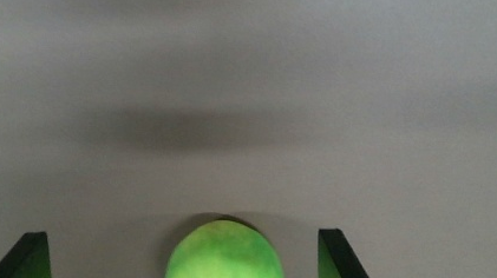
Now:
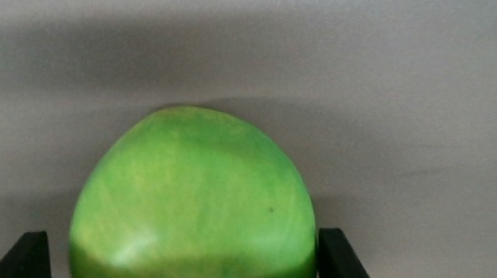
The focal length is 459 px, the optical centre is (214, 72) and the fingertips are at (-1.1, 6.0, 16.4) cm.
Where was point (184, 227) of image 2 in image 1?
out of view
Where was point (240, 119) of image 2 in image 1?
[248, 228]
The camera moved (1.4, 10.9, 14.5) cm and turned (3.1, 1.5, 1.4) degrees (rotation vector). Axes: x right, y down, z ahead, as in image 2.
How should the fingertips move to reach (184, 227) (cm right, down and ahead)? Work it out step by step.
Match in image 1: out of view, so can't triangulate
Estimated depth: about 12.0 cm
Right of the camera = (x - centre x) * depth / focal length = (184 - 214) * 12.0 / 459 = -0.8 cm
Down from the camera = (y - centre y) * depth / focal length = (227 - 72) * 12.0 / 459 = 4.1 cm
From the fingertips = (right, down, depth) - fingertips = (-0.8, 4.1, 12.0) - (-1.1, 6.0, 16.4) = (0.3, -1.9, -4.4) cm
Between the fingers? no
